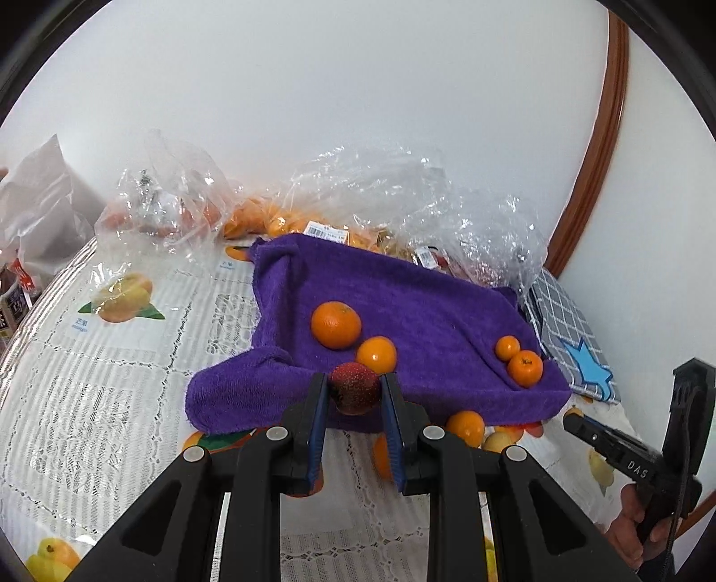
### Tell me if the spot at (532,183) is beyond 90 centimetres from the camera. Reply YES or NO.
NO

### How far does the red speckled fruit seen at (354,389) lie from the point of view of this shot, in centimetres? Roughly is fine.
11 centimetres

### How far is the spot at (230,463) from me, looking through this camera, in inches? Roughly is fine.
3 inches

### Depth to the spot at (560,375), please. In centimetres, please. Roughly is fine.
26 centimetres

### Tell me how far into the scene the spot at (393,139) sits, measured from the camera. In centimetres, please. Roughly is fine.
40 centimetres

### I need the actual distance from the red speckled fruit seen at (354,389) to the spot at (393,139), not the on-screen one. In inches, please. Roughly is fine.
17 inches

